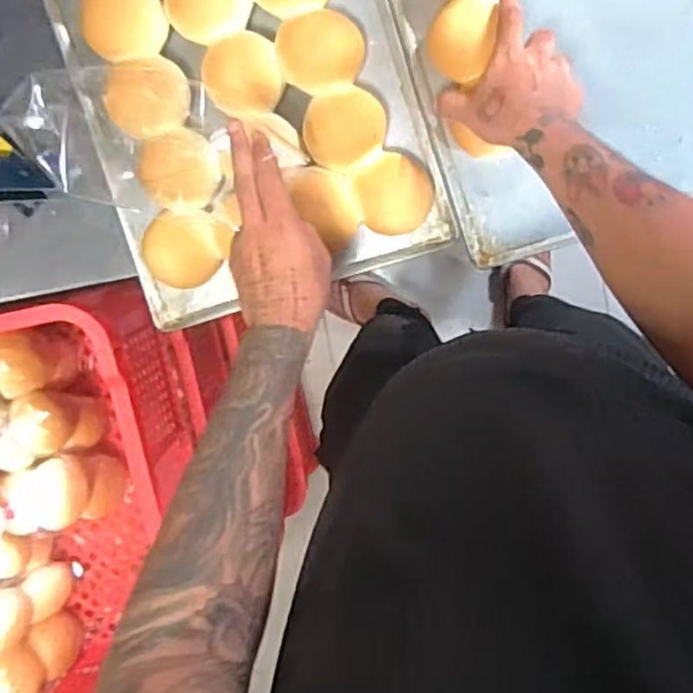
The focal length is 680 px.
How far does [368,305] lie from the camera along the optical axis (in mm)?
1385

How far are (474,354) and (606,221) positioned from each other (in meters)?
0.127

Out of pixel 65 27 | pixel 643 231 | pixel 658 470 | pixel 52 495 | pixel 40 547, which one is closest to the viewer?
pixel 658 470

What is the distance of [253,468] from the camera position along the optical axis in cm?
49.5

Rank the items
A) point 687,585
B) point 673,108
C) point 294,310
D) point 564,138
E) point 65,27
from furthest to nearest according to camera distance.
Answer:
point 65,27 > point 673,108 > point 294,310 > point 564,138 > point 687,585

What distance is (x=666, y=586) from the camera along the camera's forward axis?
24.0cm

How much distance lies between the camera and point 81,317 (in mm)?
762

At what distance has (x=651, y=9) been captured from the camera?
1.937ft

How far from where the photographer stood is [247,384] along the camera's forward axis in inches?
20.47

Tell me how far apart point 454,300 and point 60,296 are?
0.825m

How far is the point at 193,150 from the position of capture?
669 mm

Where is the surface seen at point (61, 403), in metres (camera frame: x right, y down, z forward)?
(-0.347, 0.063, 0.890)

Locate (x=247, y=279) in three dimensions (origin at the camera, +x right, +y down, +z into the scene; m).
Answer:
(-0.081, -0.057, 0.564)

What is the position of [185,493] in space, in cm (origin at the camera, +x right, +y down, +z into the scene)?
(-10.6, 9.5, 48.5)

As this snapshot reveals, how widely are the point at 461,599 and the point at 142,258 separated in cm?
52.6

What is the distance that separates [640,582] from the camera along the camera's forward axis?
9.61 inches

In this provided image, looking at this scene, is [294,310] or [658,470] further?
[294,310]

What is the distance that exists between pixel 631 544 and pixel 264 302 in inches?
14.18

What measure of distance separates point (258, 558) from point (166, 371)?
1.646ft

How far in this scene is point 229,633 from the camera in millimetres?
447

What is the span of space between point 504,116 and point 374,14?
0.211 meters

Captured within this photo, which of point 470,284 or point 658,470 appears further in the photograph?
point 470,284
